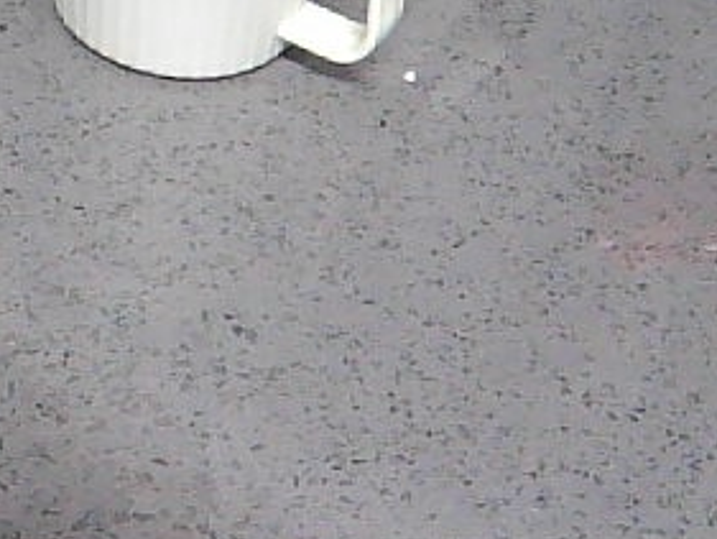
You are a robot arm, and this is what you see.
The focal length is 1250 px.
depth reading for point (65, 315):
0.292 meters.
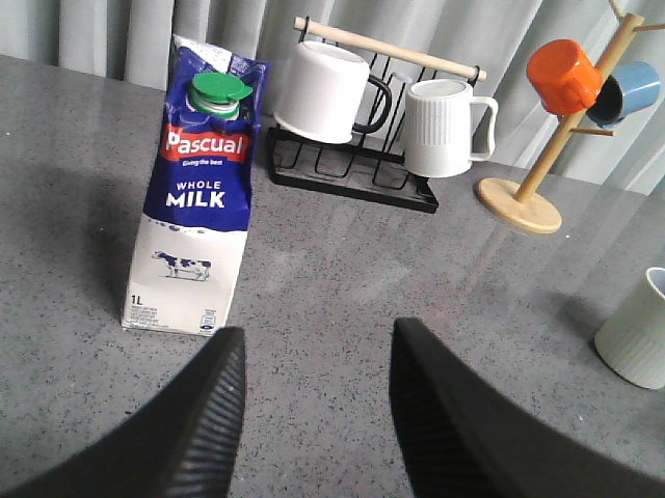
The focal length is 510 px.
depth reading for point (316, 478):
0.327 meters.
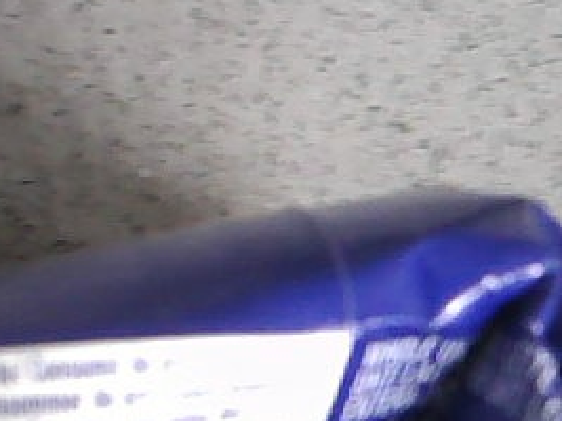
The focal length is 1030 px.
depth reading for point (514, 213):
0.082 meters.
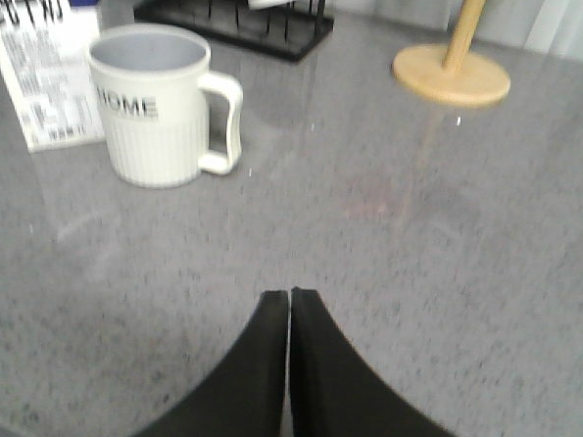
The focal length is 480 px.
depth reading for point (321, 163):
0.413 meters.
